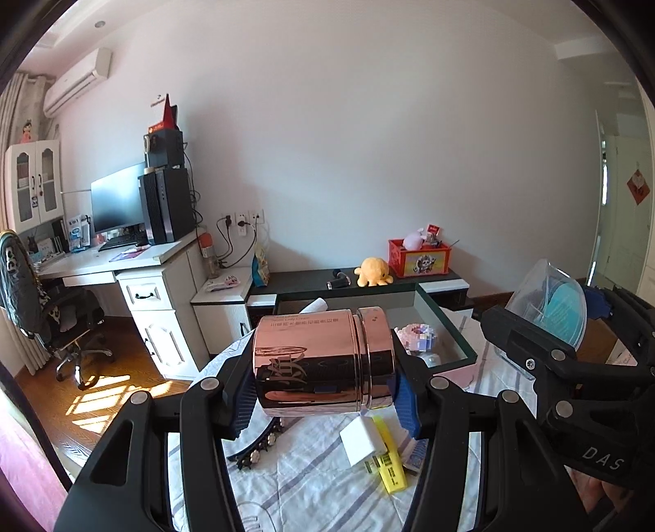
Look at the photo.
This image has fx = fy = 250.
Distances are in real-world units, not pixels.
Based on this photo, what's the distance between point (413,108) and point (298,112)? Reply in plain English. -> Between point (413,108) and point (298,112), the distance is 0.690 m.
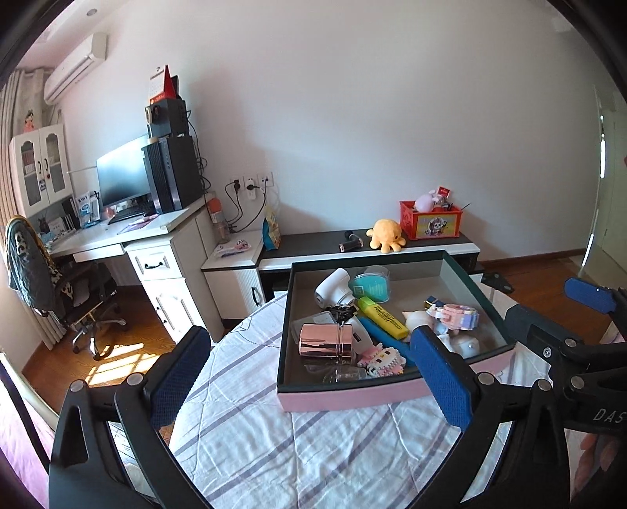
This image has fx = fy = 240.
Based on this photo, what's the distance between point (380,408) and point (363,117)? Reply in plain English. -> Between point (380,408) and point (363,117), the distance is 1.331 m.
